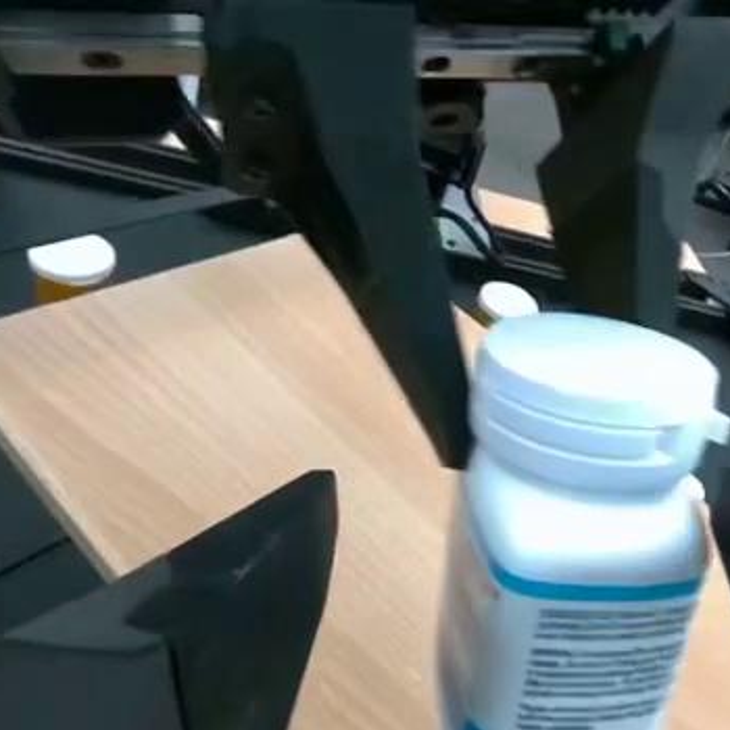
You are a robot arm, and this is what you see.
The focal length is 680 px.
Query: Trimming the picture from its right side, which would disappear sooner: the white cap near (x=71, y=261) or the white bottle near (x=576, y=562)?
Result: The white bottle
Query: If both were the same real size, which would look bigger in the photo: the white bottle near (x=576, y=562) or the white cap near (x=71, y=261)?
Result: The white bottle
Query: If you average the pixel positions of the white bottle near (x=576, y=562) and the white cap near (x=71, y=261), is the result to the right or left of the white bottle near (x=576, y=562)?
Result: Left
